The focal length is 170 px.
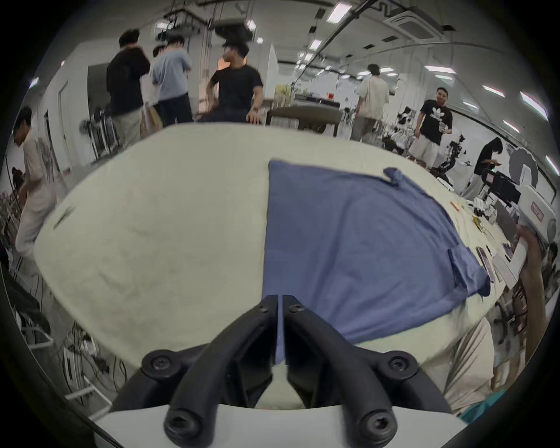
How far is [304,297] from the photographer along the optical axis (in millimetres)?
206

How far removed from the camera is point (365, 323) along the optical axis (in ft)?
0.589

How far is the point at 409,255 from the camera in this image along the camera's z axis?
0.921ft

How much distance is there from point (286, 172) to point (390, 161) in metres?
0.751

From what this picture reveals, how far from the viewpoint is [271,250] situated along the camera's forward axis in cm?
25.5

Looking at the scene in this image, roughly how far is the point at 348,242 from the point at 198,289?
10.18 inches

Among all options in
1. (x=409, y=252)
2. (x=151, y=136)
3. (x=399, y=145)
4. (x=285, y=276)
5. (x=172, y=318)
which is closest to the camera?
(x=172, y=318)

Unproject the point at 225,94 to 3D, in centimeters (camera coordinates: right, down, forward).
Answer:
(-48.4, -114.5, 111.2)

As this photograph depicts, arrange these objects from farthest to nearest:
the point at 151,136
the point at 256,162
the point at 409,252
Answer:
the point at 151,136 > the point at 256,162 > the point at 409,252

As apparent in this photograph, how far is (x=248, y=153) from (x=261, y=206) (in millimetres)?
286

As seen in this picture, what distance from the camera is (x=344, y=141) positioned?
2.934 feet

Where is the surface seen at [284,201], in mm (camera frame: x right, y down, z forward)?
(9, -48, 345)

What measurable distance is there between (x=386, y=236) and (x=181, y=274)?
389 millimetres

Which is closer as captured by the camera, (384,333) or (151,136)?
(384,333)

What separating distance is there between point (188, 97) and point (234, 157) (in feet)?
5.773

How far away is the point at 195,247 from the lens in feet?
0.780

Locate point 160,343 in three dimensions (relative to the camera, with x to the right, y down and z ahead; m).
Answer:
(-0.145, 0.144, 0.129)

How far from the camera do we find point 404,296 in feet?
0.687

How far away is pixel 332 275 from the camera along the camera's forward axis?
0.769 feet

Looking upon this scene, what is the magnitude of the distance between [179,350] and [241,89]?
5.406ft

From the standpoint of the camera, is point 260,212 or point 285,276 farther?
point 260,212

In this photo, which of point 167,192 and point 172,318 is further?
point 167,192

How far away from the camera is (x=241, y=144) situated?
23.33 inches
